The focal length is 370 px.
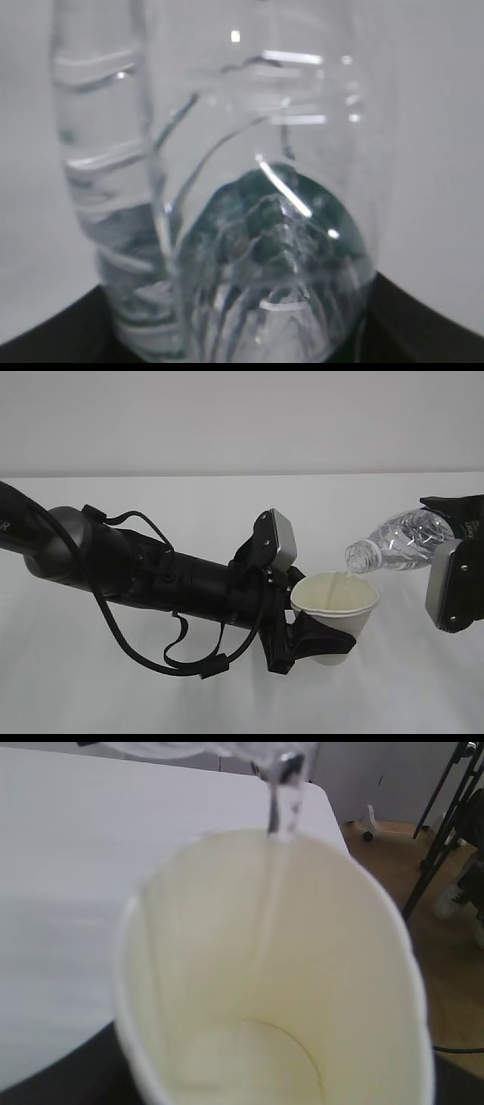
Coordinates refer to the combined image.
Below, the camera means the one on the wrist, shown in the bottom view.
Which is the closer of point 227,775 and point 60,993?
point 60,993

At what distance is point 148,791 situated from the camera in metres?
0.44

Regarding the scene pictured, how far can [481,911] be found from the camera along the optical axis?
1.32 metres

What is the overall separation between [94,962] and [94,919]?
4.1 centimetres

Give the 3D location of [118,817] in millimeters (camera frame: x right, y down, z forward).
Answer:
(-128, -97, 390)

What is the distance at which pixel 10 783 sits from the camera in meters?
0.41

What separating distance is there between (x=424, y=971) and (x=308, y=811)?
1030mm

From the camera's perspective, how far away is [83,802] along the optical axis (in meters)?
0.40

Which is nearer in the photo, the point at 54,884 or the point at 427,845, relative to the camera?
the point at 54,884

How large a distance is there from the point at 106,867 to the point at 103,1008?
5.72 inches

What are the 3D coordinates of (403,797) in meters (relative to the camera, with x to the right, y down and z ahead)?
(0.796, -0.561, 1.852)

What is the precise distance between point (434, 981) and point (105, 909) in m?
1.23

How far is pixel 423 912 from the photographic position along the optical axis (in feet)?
4.96

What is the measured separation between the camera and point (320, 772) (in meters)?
1.73

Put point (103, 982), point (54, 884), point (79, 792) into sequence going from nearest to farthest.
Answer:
point (103, 982)
point (54, 884)
point (79, 792)

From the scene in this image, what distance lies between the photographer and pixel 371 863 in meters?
1.70

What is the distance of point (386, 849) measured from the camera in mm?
1808
